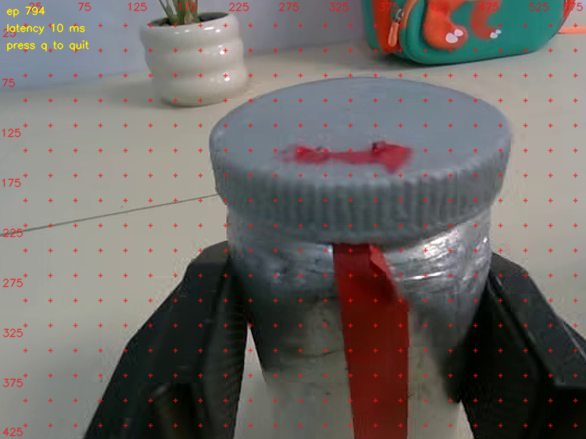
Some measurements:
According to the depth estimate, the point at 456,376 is 0.072 m from the camera.
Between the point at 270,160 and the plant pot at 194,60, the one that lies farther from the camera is the plant pot at 194,60.
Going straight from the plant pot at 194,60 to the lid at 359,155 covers 0.439 m.
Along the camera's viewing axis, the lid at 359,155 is 0.061 m out.
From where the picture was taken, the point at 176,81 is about 0.473 m away.
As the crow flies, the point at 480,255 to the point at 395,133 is 0.022 m.
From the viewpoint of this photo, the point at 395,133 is 0.066 m away.
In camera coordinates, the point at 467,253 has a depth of 0.062 m.
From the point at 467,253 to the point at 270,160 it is 0.031 m.
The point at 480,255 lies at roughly 0.065 m from the camera.
